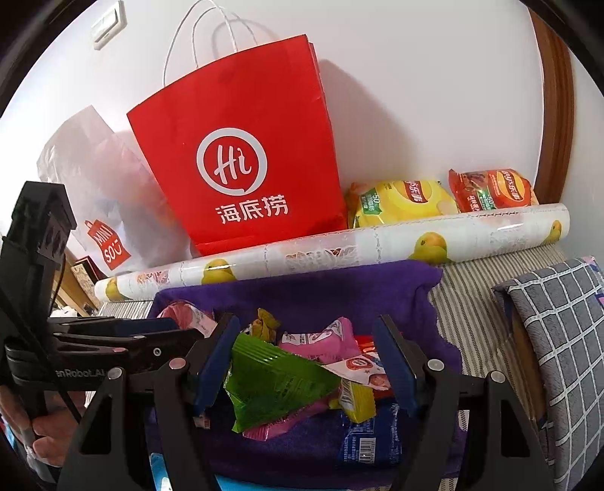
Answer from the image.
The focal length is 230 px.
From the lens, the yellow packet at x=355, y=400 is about 0.131 m away.
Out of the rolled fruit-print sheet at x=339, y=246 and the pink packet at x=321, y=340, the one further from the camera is the rolled fruit-print sheet.
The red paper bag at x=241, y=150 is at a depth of 0.221 m.
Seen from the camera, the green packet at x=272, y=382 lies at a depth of 0.103 m.
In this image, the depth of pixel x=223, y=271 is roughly 0.263 m.
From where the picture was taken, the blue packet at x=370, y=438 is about 0.130 m away.
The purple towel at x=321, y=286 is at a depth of 0.249 m.
